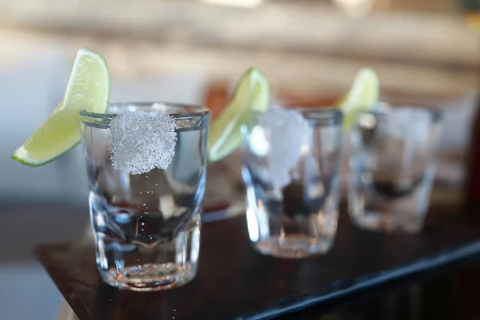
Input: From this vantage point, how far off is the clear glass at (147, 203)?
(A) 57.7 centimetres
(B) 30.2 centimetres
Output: B
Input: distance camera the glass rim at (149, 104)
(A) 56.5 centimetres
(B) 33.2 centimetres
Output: B
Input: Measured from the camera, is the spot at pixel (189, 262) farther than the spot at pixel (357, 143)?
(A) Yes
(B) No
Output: B
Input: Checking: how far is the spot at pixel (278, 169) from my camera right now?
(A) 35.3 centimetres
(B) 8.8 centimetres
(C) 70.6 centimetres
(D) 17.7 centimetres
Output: A
